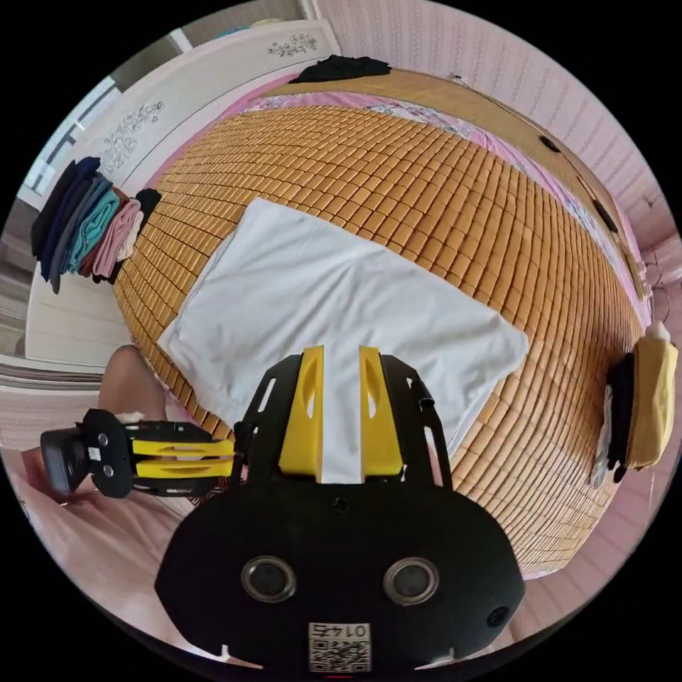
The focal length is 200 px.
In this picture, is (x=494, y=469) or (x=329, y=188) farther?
(x=329, y=188)

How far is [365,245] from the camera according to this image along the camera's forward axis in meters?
0.25

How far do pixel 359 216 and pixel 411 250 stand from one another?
9.7 cm

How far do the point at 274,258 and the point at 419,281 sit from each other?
0.661 feet

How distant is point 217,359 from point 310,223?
239mm

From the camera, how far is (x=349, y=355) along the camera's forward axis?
0.24 m

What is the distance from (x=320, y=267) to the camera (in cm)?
24.9

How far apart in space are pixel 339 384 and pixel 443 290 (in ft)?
0.59

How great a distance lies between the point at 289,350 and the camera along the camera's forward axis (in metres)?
0.24

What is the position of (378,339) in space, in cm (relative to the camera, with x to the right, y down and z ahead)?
(4.3, -1.0, 23.9)

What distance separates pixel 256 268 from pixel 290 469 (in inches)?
10.86

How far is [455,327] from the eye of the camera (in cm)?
22.9

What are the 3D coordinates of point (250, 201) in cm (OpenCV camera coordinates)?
(-17.4, -27.5, 29.1)

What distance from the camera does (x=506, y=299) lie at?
225 mm

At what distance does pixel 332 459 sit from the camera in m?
0.23

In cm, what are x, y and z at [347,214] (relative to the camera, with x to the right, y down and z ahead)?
(0.7, -20.7, 26.8)

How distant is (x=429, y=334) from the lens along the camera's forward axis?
0.23 m

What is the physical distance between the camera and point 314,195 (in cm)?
27.9

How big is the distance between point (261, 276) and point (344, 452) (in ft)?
0.85
